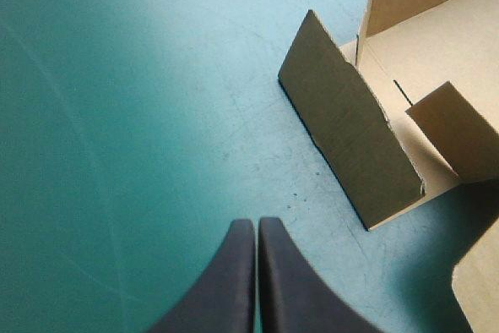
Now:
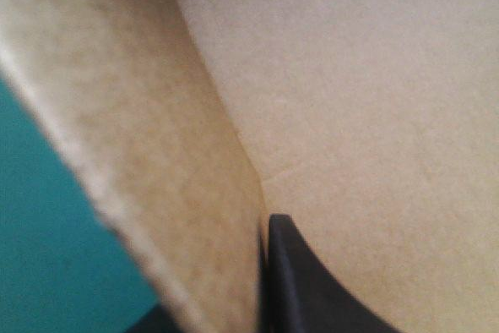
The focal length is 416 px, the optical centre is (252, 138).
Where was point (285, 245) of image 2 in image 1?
on the gripper
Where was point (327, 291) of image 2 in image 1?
on the gripper
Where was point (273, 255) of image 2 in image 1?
on the gripper
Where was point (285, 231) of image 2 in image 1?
on the gripper
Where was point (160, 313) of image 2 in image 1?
on the gripper
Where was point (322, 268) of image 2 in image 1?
on the gripper
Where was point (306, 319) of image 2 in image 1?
on the gripper
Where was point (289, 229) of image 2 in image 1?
on the gripper
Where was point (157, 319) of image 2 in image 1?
on the gripper
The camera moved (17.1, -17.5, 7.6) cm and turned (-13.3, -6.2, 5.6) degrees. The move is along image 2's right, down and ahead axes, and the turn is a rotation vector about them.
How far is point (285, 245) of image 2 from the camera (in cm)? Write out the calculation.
In image 1: it moves with the camera, so can't triangulate
Depth by eye ≈ 9.7 cm
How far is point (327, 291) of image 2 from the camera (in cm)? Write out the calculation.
In image 1: it moves with the camera, so can't triangulate
Depth by eye ≈ 7.9 cm
